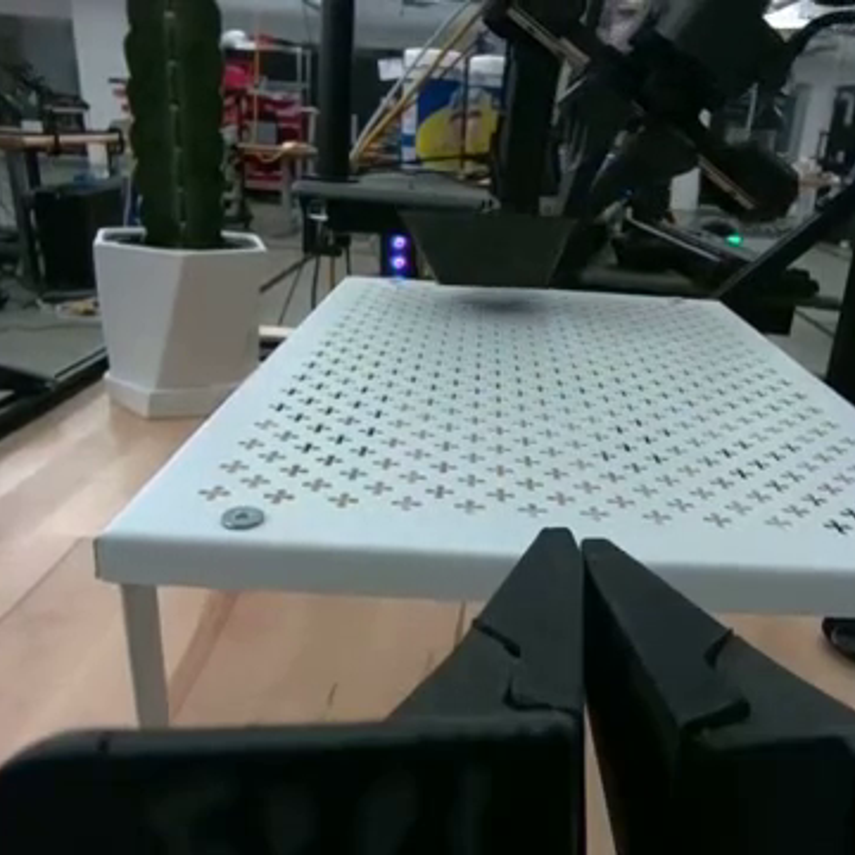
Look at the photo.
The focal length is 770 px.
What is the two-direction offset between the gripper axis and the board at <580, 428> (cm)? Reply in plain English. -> The sideways and vertical offset from the gripper's axis to the board at <580, 428> is 1.0 cm right and 3.1 cm down.
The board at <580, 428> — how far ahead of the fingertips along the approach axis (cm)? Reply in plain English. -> To be level with the board at <580, 428>, the gripper must still advance 14.6 cm.
